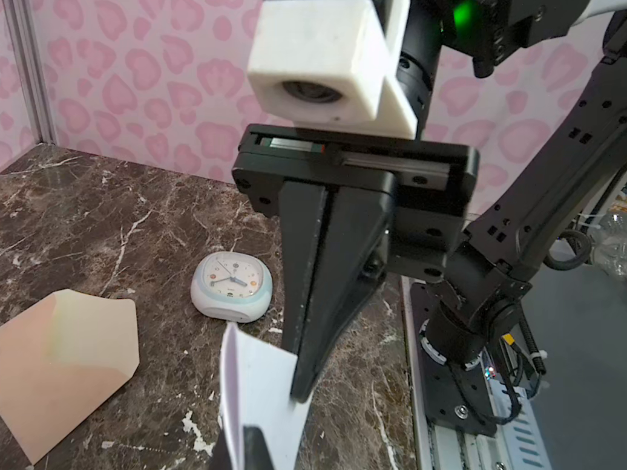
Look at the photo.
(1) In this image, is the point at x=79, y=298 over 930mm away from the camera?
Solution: no
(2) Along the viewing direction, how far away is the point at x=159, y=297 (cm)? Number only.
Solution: 51.4
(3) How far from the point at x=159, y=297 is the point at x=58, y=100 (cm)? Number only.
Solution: 51.1
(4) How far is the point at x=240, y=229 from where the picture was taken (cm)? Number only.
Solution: 65.1
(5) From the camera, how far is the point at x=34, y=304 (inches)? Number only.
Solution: 18.1
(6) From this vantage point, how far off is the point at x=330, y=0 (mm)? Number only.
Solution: 102
